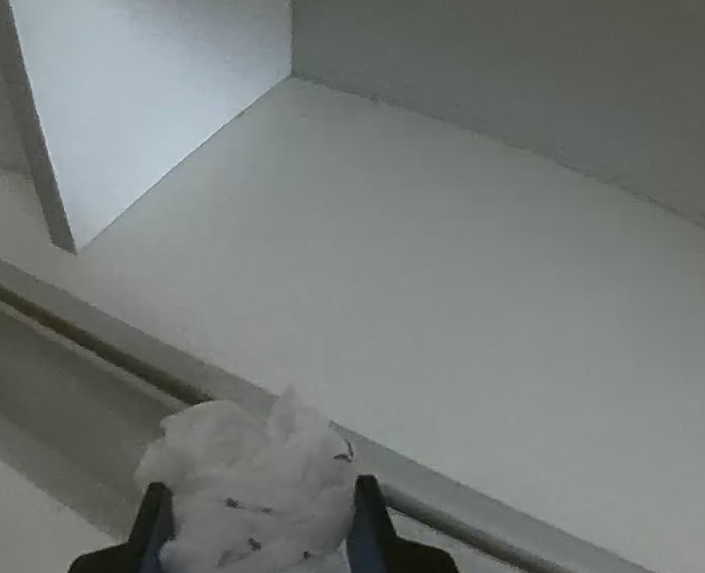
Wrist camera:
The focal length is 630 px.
Question: What is the distance between the camera and the crumpled white tissue wad at (260, 498), in cm? No need to be exact.
Answer: Around 10 cm.

Question: I want to know how far pixel (647, 509) is from the camera. I need it in cm. No need to be exact.
Answer: Around 15 cm.

Question: how far is it pixel (389, 334) to pixel (434, 138)
I need it in cm. No need to be exact.
Answer: Around 11 cm.

Question: Which object, pixel (324, 335) or pixel (434, 138), has more distance to the camera?
Answer: Pixel (434, 138).

